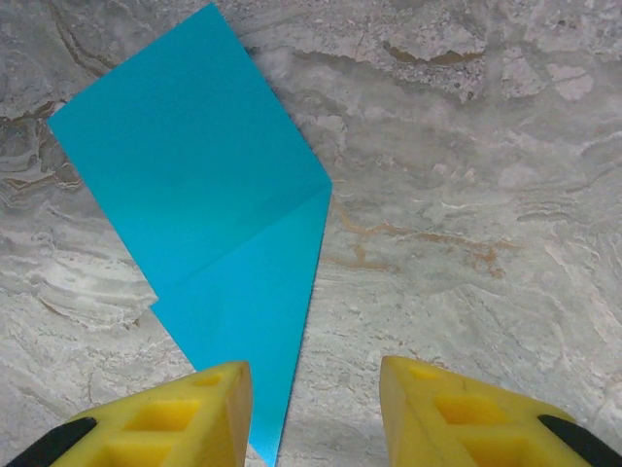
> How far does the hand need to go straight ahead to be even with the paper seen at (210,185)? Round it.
10 cm from the fingertips.
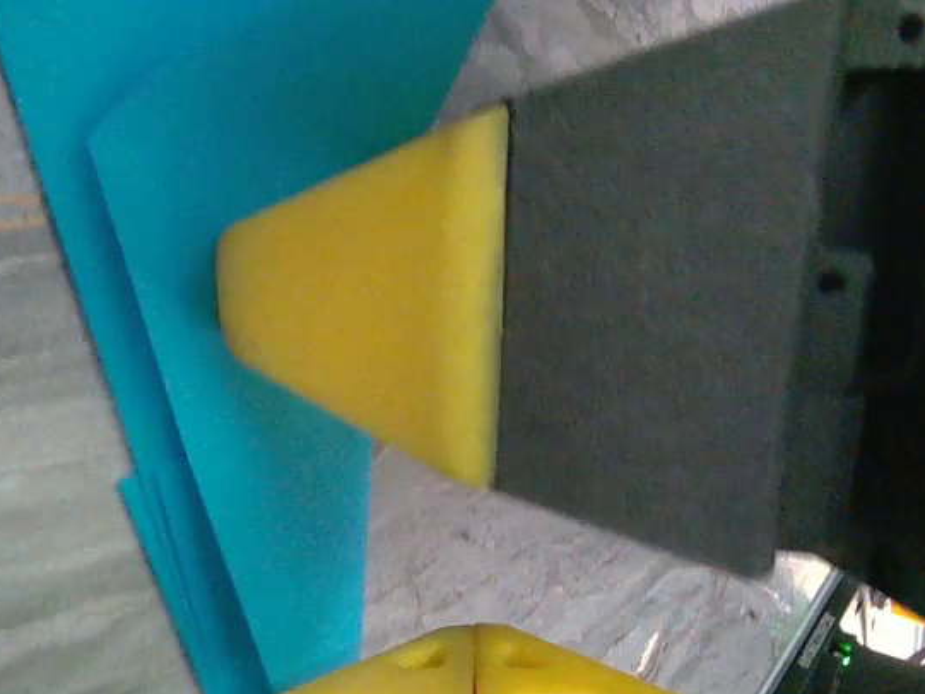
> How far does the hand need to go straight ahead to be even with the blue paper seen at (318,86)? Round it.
4 cm from the fingertips.
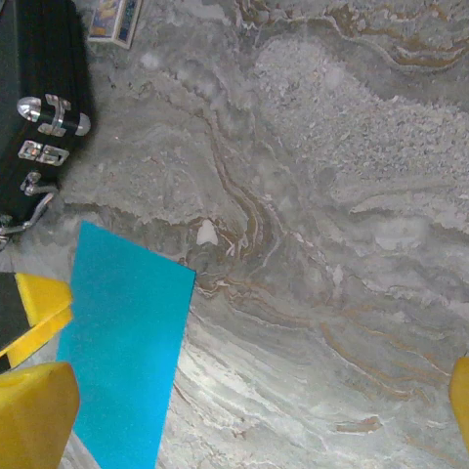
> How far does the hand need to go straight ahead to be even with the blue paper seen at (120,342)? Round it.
19 cm from the fingertips.
